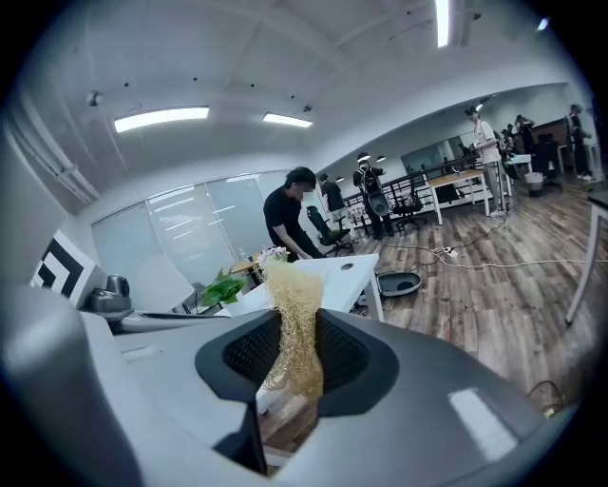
Quick one: depth of the spot at (372, 235)?
=> around 3.00 m
Quick one: depth of the spot at (279, 318)?
=> around 0.09 m
Quick one: depth of the spot at (416, 233)?
=> around 2.16 m
Quick one: depth of the spot at (180, 155)?
=> around 1.89 m
Quick one: depth of the spot at (245, 211)?
=> around 2.74 m
Quick one: depth of the spot at (216, 299)?
=> around 0.49 m
